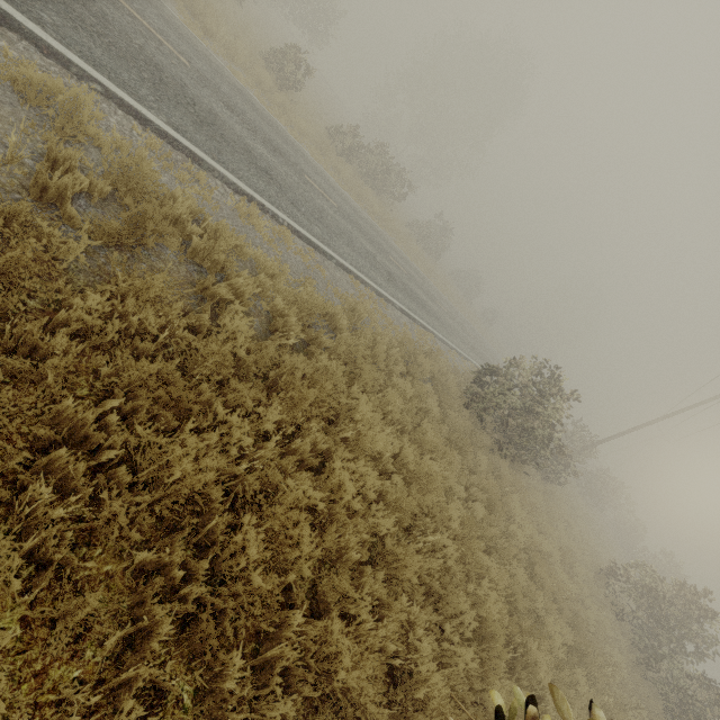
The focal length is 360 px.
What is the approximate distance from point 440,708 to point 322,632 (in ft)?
5.02

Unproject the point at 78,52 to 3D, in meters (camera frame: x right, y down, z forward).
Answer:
(-4.07, -4.44, 5.20)

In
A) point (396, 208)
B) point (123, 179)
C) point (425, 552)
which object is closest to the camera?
point (123, 179)

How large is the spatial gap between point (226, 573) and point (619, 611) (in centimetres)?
1713

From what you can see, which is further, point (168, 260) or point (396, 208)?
point (396, 208)

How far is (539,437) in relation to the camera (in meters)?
12.8

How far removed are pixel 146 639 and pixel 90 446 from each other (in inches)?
56.5

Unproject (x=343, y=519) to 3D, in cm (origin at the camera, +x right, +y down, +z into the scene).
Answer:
(-20, 195, 441)

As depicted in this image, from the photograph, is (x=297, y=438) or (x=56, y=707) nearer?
(x=56, y=707)

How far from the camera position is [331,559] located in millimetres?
4305

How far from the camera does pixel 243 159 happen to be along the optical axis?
26.7 feet

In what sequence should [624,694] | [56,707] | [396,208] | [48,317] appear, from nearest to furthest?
[56,707] < [48,317] < [624,694] < [396,208]

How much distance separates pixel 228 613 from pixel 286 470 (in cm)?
149

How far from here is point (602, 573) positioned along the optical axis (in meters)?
15.2

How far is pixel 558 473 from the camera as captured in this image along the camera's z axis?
62.2 ft

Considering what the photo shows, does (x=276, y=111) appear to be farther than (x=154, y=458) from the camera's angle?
Yes

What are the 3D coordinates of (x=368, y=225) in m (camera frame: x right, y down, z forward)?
(0.39, -6.17, 16.52)

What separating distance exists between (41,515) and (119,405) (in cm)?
107

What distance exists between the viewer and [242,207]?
23.3ft

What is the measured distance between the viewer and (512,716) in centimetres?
212

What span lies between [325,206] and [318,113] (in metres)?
17.7

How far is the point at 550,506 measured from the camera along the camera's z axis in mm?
15578
